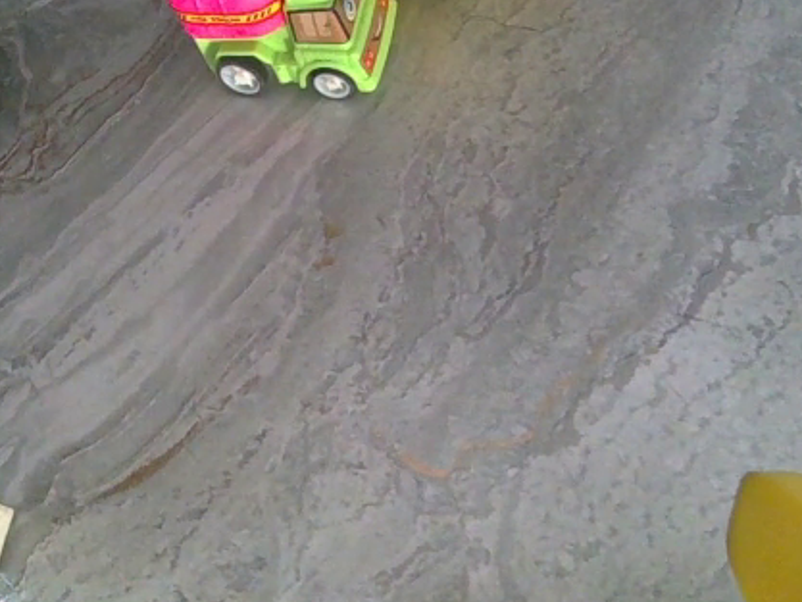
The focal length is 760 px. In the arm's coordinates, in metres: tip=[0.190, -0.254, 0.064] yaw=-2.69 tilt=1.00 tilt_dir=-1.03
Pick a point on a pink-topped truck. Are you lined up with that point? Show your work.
Pink-topped truck: pixel (277, 16)
Spot straight below the gripper: (386, 578)
Gap right in the picture ≈ -0.019 m
Gap up in the picture ≈ 0.115 m
Picture right, in the arm's axes = (cos(yaw), sin(yaw)) = (cos(-2.69), sin(-2.69)) = (-0.900, -0.436)
Picture up, in the arm's axes = (-sin(yaw), cos(yaw)) = (0.436, -0.900)
Move = gap right × picture right + gap up × picture up = -0.019 × (-0.900, -0.436) + 0.115 × (0.436, -0.900) = (0.067, -0.095) m
New position = tip + move = (0.190, -0.254) + (0.067, -0.095) = (0.257, -0.349) m
Distance to move = √(0.067² + (-0.095)²) = 0.116 m
Lined up (within 0.02 m)? 0.116 ≥ 0.02, so no
